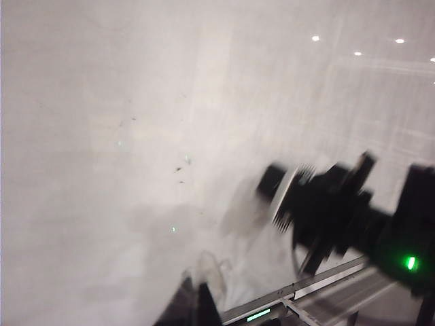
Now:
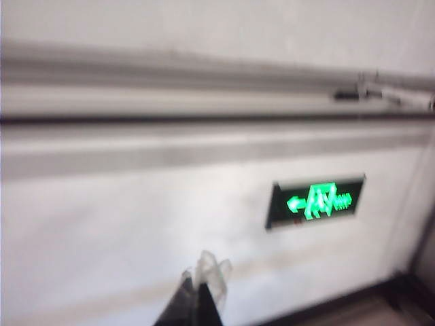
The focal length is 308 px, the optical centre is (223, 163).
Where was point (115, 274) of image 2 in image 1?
out of view
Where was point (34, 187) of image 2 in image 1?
out of view
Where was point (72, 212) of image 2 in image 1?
out of view
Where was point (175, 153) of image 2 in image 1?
out of view
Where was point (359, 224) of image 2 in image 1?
out of view
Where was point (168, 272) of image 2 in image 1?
out of view
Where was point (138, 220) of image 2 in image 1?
out of view
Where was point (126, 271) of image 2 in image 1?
out of view
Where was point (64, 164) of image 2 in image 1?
out of view
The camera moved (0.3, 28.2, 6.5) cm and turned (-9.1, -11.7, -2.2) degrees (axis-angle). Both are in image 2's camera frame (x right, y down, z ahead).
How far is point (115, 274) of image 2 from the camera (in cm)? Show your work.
Match in image 1: out of view, so can't triangulate
Depth by eye ≈ 69.1 cm
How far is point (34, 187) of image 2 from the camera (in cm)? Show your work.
Match in image 1: out of view, so can't triangulate
Depth by eye ≈ 56.2 cm
